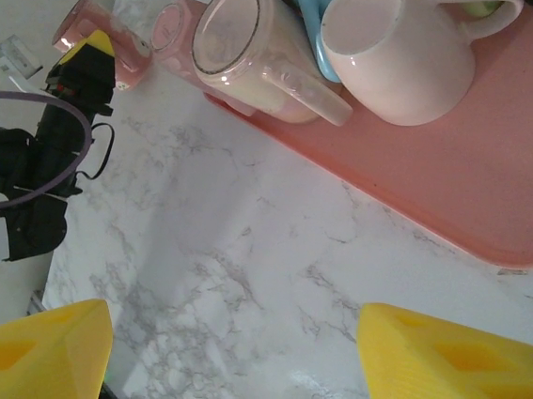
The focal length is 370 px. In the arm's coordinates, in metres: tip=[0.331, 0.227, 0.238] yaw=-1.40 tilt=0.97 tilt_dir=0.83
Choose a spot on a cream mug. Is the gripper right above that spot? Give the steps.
Cream mug: pixel (252, 49)
Going straight down, the gripper lands at: (456, 296)
Offset right in the image ≈ -0.076 m
Offset up in the image ≈ 0.167 m
Image right, in the arm's axes = (cos(yaw), sin(yaw)) = (cos(-1.40), sin(-1.40)) = (0.170, -0.985)
Image up, in the arm's axes = (-sin(yaw), cos(yaw)) = (0.985, 0.170)
Move = offset right × image right + offset up × image up = -0.076 × (0.170, -0.985) + 0.167 × (0.985, 0.170) = (0.152, 0.103) m
New position = tip + move = (0.331, 0.227) + (0.152, 0.103) = (0.483, 0.330) m
Distance to move = √(0.152² + 0.103²) = 0.184 m
Lined up (within 0.02 m)? 0.184 ≥ 0.02, so no
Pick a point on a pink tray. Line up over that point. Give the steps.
Pink tray: pixel (456, 173)
Going straight down, the gripper lands at: (456, 296)
Offset right in the image ≈ 0.014 m
Offset up in the image ≈ 0.084 m
Image right, in the arm's axes = (cos(yaw), sin(yaw)) = (cos(-1.40), sin(-1.40)) = (0.170, -0.985)
Image up, in the arm's axes = (-sin(yaw), cos(yaw)) = (0.985, 0.170)
Move = offset right × image right + offset up × image up = 0.014 × (0.170, -0.985) + 0.084 × (0.985, 0.170) = (0.085, 0.000) m
New position = tip + move = (0.331, 0.227) + (0.085, 0.000) = (0.416, 0.227) m
Distance to move = √(0.085² + 0.000²) = 0.085 m
Lined up to begin with (within 0.02 m)? 0.085 ≥ 0.02, so no
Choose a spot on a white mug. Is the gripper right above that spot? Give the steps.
White mug: pixel (399, 53)
Going straight down, the gripper lands at: (456, 296)
Offset right in the image ≈ 0.012 m (measured parallel to the ground, though from here the point appears left of the landing spot)
Offset up in the image ≈ 0.137 m
Image right, in the arm's axes = (cos(yaw), sin(yaw)) = (cos(-1.40), sin(-1.40)) = (0.170, -0.985)
Image up, in the arm's axes = (-sin(yaw), cos(yaw)) = (0.985, 0.170)
Move = offset right × image right + offset up × image up = 0.012 × (0.170, -0.985) + 0.137 × (0.985, 0.170) = (0.137, 0.011) m
New position = tip + move = (0.331, 0.227) + (0.137, 0.011) = (0.468, 0.238) m
Distance to move = √(0.137² + 0.011²) = 0.137 m
Lined up (within 0.02 m)? 0.137 ≥ 0.02, so no
